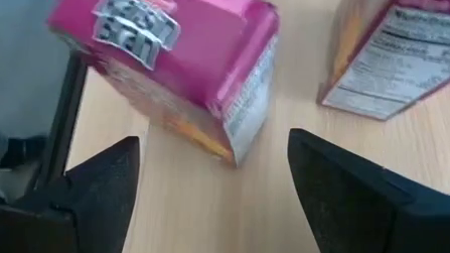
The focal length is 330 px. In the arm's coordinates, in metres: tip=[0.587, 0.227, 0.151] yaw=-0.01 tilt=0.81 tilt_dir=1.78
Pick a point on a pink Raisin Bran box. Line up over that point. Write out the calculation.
Pink Raisin Bran box: pixel (175, 35)
Where the gripper would land: (238, 186)
Error right in the picture ≈ -0.007 m
Error up in the picture ≈ 0.027 m
Picture right, in the arm's axes = (cos(yaw), sin(yaw)) = (cos(-0.01), sin(-0.01)) = (1.000, -0.010)
Picture up, in the arm's axes = (-sin(yaw), cos(yaw)) = (0.010, 1.000)
Move = error right × picture right + error up × picture up = -0.007 × (1.000, -0.010) + 0.027 × (0.010, 1.000) = (-0.007, 0.027) m
Target = tip + move = (0.587, 0.227) + (-0.007, 0.027) = (0.580, 0.254) m
Length of the move = √((-0.007)² + 0.027²) = 0.028 m
Already lined up (within 0.02 m)? 0.028 ≥ 0.02, so no
